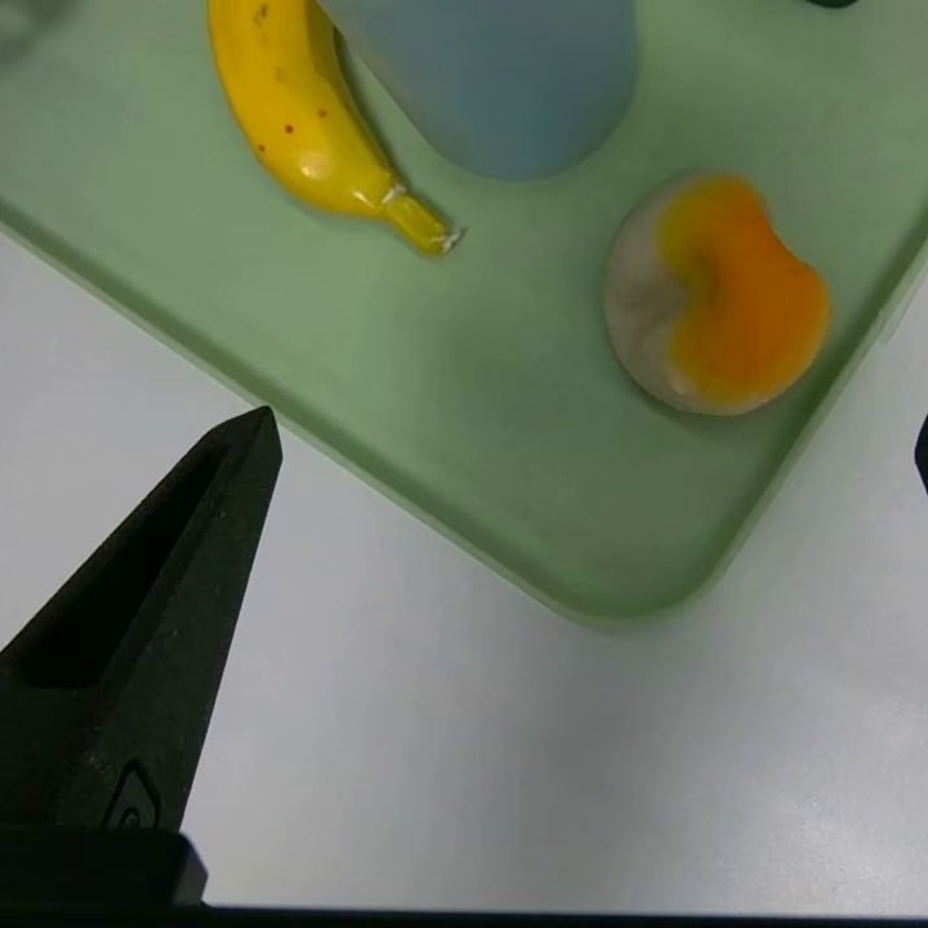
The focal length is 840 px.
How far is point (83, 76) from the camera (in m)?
0.285
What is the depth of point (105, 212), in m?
0.280
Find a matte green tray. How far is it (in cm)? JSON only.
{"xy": [433, 365], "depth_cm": 25.3}
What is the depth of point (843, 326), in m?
0.230
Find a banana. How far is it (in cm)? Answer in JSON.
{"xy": [307, 133], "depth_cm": 23.5}
